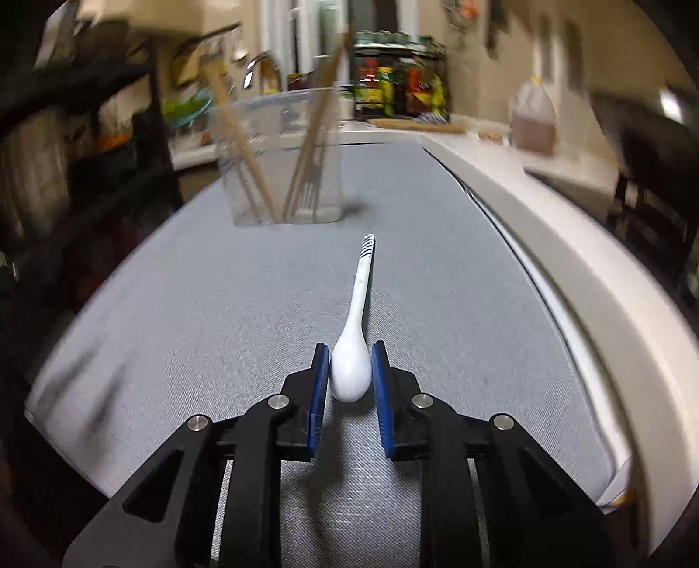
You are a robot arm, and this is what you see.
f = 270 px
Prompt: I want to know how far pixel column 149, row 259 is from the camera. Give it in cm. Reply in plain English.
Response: From where the picture was taken, pixel column 149, row 259 is about 26.2 cm away.

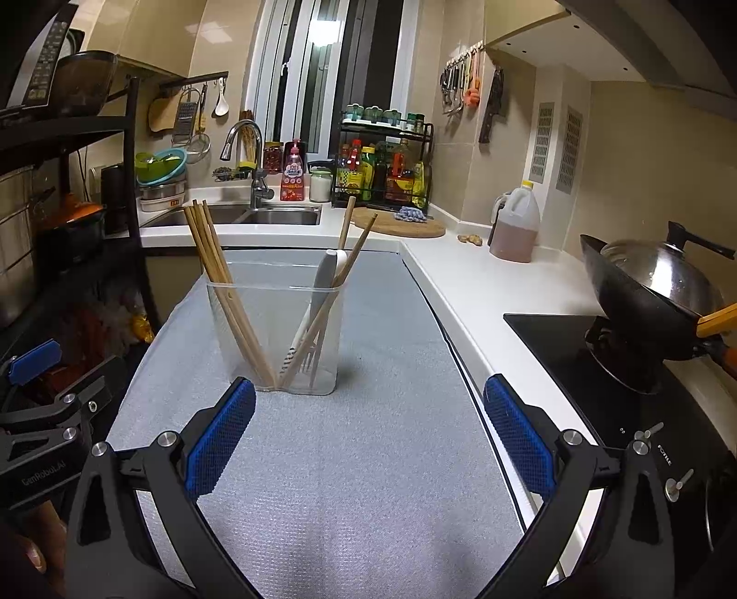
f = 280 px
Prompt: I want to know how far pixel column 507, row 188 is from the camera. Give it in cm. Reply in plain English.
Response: From where the picture was taken, pixel column 507, row 188 is about 83.6 cm away.

